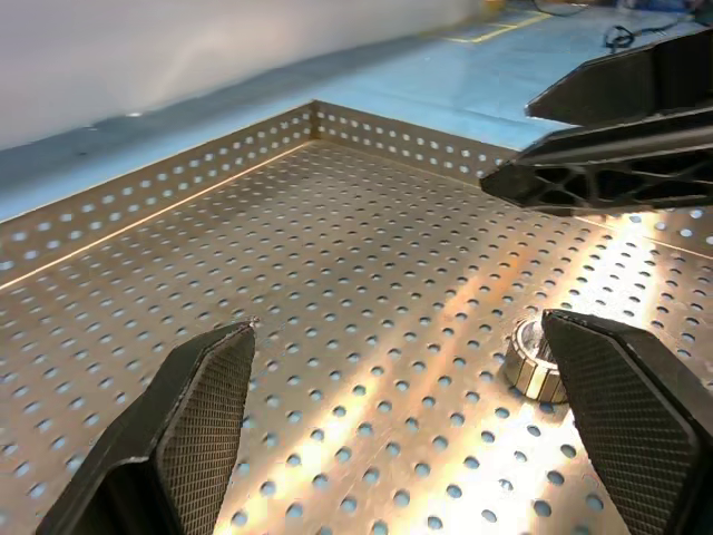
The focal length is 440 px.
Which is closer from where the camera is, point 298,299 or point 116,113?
point 298,299

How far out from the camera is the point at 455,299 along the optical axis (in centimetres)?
26.8

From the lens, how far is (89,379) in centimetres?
22.3

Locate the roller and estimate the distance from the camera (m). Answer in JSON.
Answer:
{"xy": [533, 360], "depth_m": 0.203}

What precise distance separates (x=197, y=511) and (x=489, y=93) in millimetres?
588

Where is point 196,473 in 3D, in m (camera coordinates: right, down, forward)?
(-0.026, 0.032, 0.070)

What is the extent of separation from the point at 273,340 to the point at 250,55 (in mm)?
506

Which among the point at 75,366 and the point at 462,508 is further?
the point at 75,366

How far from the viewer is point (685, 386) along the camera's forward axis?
65mm

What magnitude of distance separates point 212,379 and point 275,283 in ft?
0.67

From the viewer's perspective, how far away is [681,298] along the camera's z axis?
0.881 feet

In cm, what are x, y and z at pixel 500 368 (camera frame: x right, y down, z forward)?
(7.3, 5.0, 22.6)

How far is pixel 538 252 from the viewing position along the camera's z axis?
30.0 centimetres

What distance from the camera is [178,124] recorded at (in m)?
0.49

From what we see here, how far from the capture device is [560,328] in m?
0.10

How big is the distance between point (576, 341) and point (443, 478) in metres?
0.12

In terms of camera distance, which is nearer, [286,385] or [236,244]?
[286,385]

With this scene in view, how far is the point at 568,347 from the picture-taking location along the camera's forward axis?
0.09 metres
